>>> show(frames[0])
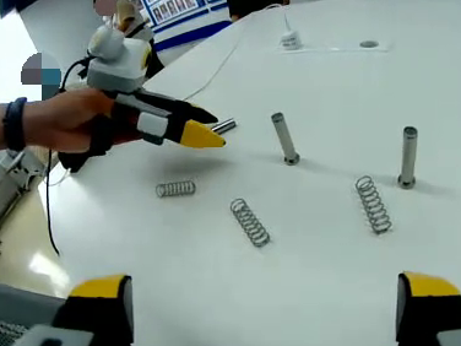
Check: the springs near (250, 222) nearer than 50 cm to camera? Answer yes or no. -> Yes.
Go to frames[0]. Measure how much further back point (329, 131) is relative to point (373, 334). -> 15.2 cm.
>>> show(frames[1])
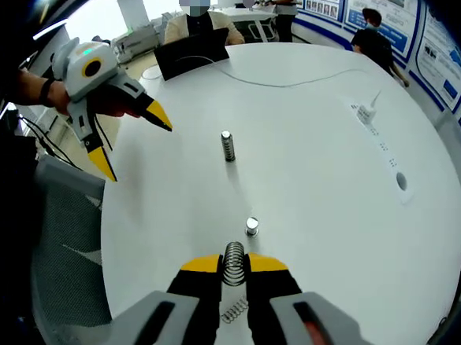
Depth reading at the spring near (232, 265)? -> 9.8 cm.
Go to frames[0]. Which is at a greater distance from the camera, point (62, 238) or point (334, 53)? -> Point (334, 53).
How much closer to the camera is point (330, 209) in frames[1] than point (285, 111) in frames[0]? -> 13.6 cm.
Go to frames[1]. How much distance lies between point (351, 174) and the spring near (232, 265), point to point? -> 24.5 cm.
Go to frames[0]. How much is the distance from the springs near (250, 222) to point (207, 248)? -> 4.7 cm.
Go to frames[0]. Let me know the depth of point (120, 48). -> 24.1 cm.
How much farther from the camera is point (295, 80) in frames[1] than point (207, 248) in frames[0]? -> 13.3 cm.
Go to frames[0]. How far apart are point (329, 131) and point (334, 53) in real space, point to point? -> 24.3 cm.
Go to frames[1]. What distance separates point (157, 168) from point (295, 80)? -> 39.4 cm.
